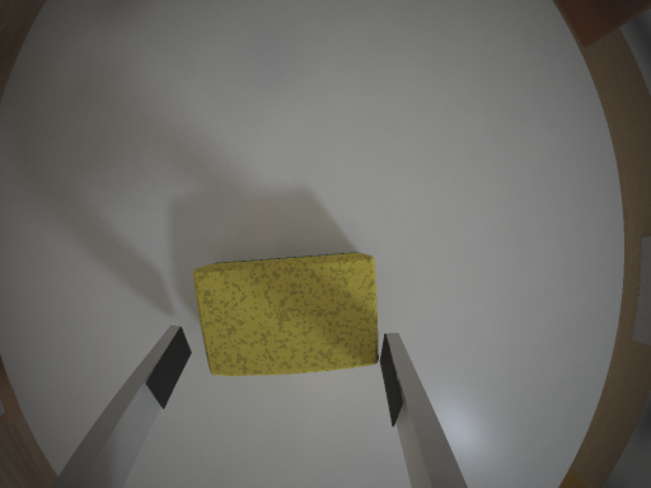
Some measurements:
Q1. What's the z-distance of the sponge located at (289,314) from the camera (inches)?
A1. The sponge located at (289,314) sits about 4.7in away.

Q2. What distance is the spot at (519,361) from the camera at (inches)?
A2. That's 6.6in.

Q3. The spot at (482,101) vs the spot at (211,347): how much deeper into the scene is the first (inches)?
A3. Around 1.8in, I think.

